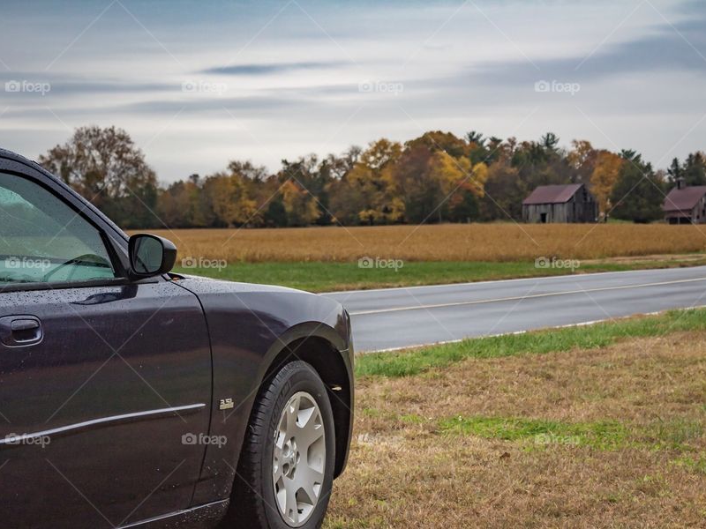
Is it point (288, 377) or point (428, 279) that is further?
point (428, 279)

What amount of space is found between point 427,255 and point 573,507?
3417 cm

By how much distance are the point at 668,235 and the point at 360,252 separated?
1028 inches

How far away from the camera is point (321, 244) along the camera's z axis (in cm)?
4961

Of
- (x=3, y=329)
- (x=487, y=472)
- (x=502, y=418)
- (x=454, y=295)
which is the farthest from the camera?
(x=454, y=295)

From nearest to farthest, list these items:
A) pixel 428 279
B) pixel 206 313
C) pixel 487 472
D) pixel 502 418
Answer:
pixel 206 313 → pixel 487 472 → pixel 502 418 → pixel 428 279

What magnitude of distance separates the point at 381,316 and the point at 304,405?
41.4 ft

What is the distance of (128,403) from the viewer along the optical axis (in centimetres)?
391

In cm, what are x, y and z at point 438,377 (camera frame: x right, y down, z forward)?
(82, 109, 1027)

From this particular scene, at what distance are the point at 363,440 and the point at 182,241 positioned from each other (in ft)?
158

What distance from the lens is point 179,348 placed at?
4.18 m

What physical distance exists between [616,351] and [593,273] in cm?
1923

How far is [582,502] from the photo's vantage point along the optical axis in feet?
18.9

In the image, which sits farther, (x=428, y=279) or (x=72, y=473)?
(x=428, y=279)

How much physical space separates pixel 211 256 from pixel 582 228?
1813 inches

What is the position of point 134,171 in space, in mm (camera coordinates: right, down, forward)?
(-7944, -3386, 38987)

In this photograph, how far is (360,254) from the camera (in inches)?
1609

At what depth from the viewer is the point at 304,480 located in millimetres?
4991

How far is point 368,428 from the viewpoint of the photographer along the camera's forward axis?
7870 millimetres

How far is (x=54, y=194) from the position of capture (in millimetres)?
3964

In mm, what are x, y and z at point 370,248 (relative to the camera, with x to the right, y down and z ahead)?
(732, -694, 45464)

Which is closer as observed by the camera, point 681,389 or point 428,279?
point 681,389

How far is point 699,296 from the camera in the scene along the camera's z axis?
2148 cm
